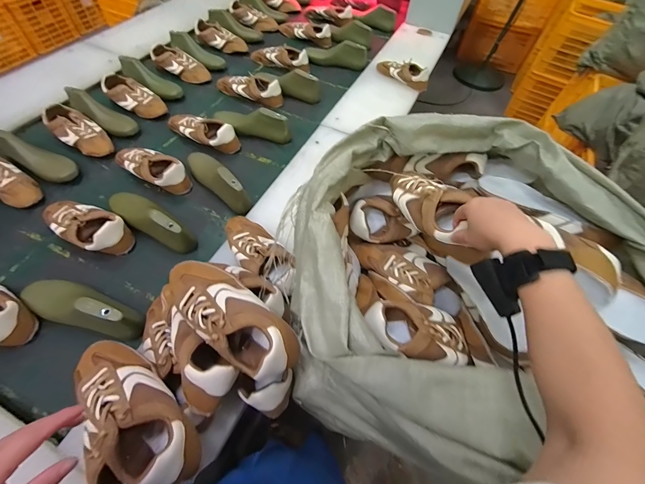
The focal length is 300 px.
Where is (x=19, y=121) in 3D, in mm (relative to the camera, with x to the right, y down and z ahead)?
(-1042, -413, 1034)

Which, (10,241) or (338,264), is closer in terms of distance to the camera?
(338,264)

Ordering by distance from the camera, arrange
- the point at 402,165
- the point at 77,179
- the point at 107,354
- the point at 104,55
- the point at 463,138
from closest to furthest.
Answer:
1. the point at 107,354
2. the point at 463,138
3. the point at 402,165
4. the point at 77,179
5. the point at 104,55

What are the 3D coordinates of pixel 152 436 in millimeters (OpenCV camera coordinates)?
(-258, 295, 457)

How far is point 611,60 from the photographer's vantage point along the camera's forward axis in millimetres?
1409

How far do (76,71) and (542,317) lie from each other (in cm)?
159.9

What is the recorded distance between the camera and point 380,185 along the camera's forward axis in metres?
0.756

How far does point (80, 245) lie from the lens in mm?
726

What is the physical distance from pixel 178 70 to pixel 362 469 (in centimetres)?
171.2

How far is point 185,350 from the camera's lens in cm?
48.3

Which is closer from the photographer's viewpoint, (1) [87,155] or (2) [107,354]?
(2) [107,354]

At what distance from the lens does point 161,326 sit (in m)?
0.578

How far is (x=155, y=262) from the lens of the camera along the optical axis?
2.505 ft

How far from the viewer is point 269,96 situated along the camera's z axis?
1.104 m

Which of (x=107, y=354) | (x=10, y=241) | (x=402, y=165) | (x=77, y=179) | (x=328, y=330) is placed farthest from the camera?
(x=77, y=179)

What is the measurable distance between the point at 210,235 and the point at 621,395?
826 mm

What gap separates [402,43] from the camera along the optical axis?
1416 millimetres

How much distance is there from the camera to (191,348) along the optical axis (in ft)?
1.596

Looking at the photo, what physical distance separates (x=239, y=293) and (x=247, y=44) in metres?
1.359

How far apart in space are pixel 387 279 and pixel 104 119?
39.39 inches

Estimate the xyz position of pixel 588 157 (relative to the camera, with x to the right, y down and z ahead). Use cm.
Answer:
(96.7, -30.6, 109.5)

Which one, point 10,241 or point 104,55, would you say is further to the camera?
point 104,55

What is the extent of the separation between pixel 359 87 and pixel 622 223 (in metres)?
0.952
